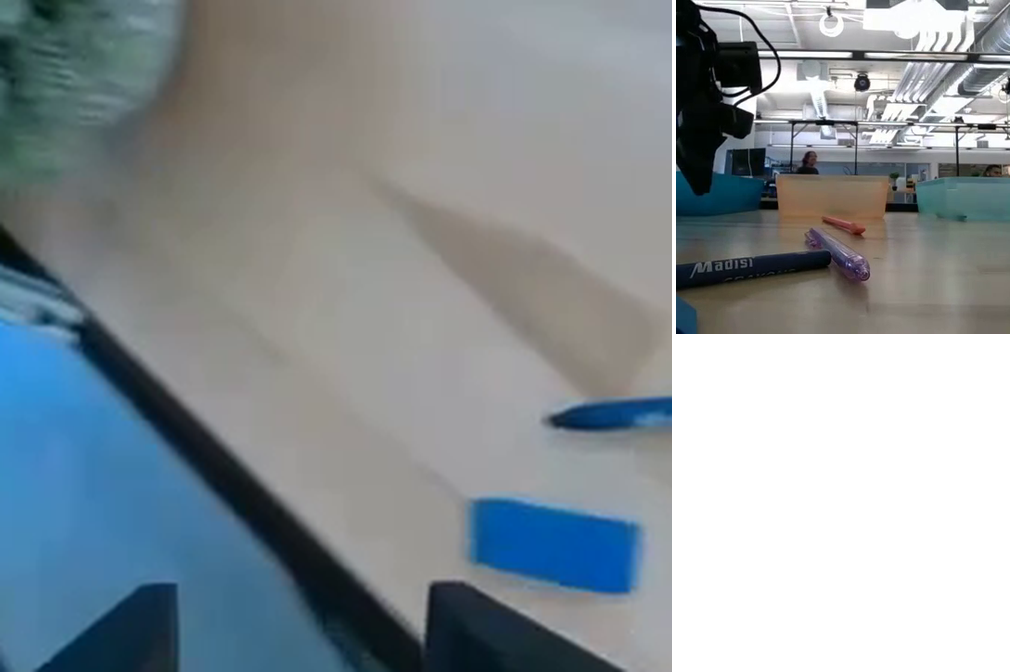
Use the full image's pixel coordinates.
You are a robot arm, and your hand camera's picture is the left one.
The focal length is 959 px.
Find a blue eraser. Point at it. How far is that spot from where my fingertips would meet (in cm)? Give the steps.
Where the fingertips would meet: at (316, 620), depth ~ 10.9 cm
Blue eraser: at (558, 543), depth ~ 28.3 cm
Forward = object depth - fingertip depth = 28.3 - 10.9 = 17.4 cm
Right of the fingertips ~ 8.8 cm
Down from the fingertips ~ 0.7 cm
Total distance = sqrt(forward**2 + right**2 + down**2) = sqrt(17.4**2 + 8.8**2 + 0.7**2) = 19.5 cm
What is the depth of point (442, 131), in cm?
30.3
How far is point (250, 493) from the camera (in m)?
0.385
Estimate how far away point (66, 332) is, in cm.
46.8
